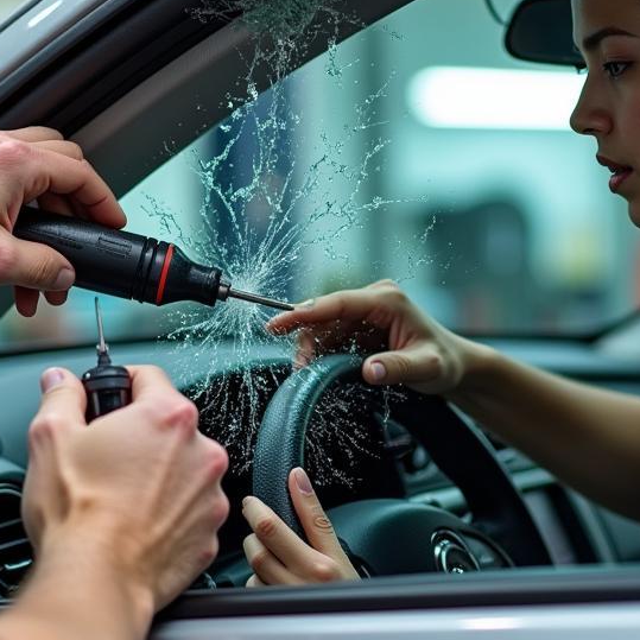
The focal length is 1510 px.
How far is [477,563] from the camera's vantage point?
179 centimetres

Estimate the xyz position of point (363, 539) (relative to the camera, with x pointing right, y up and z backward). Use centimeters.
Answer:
(5, -23, -159)

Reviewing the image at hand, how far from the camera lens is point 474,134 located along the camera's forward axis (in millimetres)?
2524

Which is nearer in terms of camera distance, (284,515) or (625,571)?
(625,571)

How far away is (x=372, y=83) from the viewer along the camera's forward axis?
146 cm

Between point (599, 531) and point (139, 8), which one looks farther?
point (599, 531)

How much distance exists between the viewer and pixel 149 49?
1375 millimetres

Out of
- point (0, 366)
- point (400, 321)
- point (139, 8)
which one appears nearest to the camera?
point (139, 8)

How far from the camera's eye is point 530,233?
8.15 meters

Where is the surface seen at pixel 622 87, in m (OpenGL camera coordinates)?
(0.34, 0.26, -1.70)

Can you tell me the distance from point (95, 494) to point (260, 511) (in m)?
0.33

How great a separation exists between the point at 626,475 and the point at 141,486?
50.9 inches

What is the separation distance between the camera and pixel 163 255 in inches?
56.5

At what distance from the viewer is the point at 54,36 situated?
1386mm

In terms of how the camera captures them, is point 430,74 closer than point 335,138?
No

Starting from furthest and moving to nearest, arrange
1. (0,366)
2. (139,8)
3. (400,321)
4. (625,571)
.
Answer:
(0,366) → (400,321) → (139,8) → (625,571)

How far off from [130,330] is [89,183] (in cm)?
22

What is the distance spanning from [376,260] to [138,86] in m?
0.29

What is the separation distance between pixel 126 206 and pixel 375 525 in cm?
44

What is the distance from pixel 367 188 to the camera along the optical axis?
4.78ft

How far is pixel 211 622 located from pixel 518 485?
1216mm

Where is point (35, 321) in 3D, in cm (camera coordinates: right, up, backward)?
(-36, 0, -190)

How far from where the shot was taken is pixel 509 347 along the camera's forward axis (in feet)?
10.3
